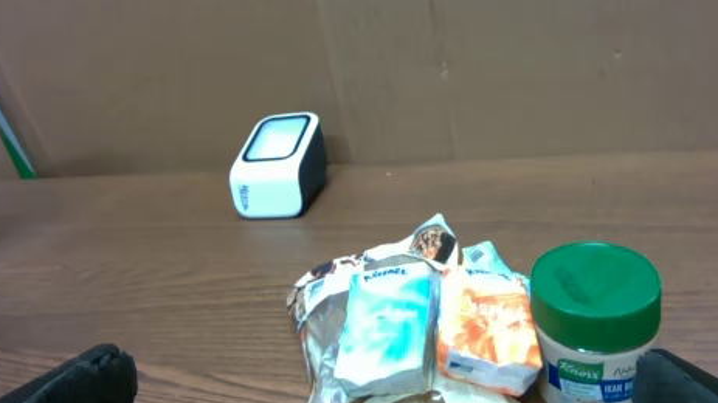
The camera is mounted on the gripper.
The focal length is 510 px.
My fingers vs the packet at (x=486, y=332): how far apart, left to right?
4.7 cm right, roughly.
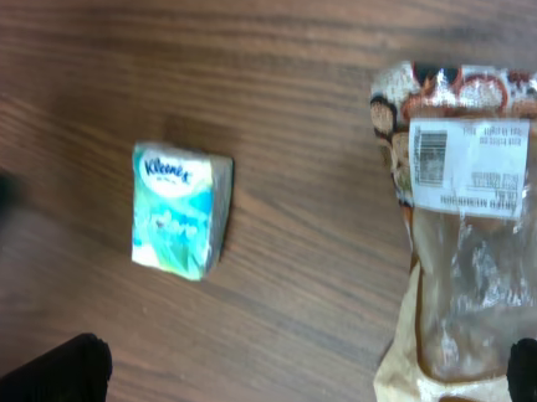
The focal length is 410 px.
My fingers vs the packet at (x=184, y=176): how far apart, left to right?
7.4 cm left, roughly.
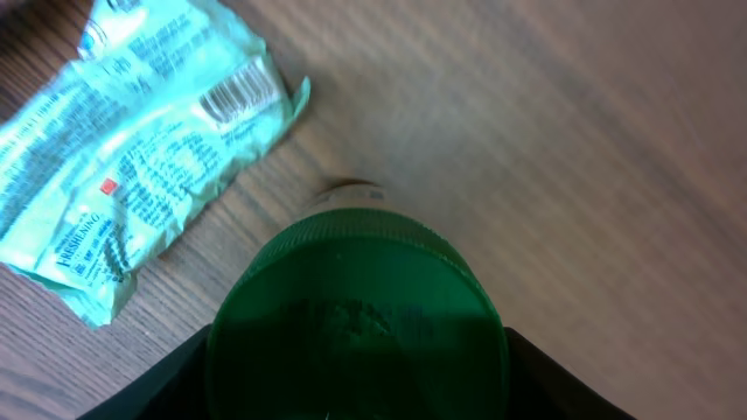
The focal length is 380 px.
My fingers vs the green-lidded bottle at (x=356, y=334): how far apart, left to right?
0.2 cm left, roughly.
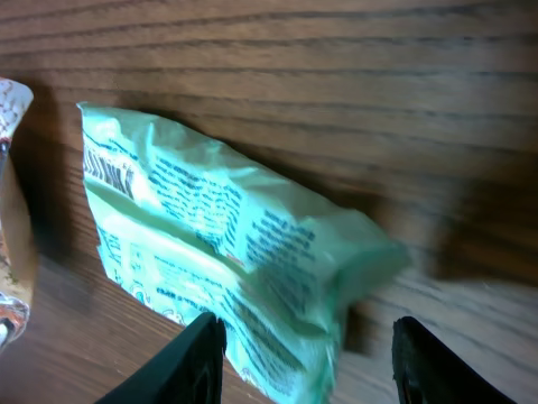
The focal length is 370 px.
My fingers vs the green packet: how far apart, left to right?
2.6 cm left, roughly.
